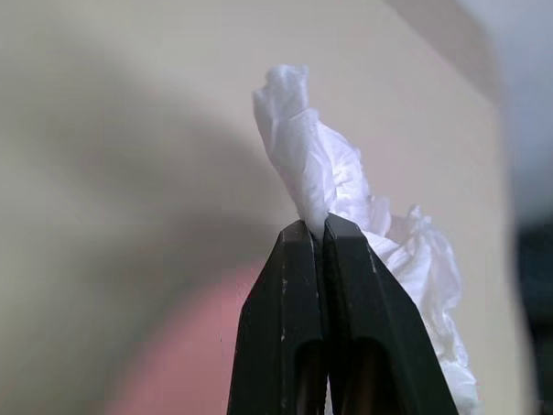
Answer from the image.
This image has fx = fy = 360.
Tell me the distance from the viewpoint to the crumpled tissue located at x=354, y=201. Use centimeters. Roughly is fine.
13 cm.

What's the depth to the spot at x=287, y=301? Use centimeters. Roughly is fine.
6 cm.

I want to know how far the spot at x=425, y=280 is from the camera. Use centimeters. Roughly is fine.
12 cm.

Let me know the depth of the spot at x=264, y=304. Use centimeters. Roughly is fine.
6 cm.

